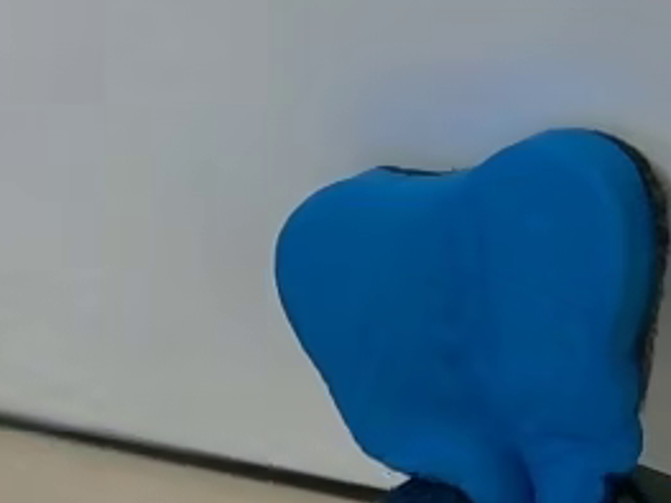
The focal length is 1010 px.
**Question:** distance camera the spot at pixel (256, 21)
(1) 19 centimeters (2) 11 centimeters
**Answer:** 2

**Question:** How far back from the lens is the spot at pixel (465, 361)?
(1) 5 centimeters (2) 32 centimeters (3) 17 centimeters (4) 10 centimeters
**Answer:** 4

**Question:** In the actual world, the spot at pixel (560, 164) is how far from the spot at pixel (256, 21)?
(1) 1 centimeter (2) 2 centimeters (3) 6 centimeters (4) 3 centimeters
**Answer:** 4

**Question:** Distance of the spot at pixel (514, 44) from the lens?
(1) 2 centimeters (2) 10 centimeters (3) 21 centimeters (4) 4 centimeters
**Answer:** 2

